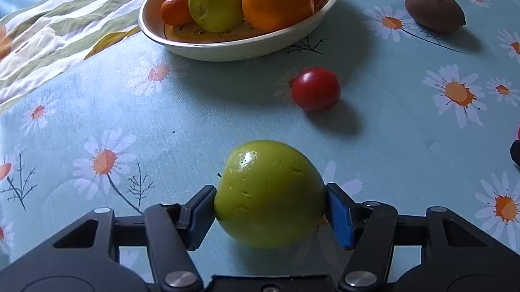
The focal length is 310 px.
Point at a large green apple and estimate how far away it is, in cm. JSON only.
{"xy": [270, 201], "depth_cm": 12.0}
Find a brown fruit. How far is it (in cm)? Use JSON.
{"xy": [433, 9], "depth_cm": 24.3}
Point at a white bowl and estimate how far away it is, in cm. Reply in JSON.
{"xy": [215, 46], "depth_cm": 21.3}
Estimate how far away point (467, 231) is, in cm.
7.7
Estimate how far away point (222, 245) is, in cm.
16.1
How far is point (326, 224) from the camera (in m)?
0.163
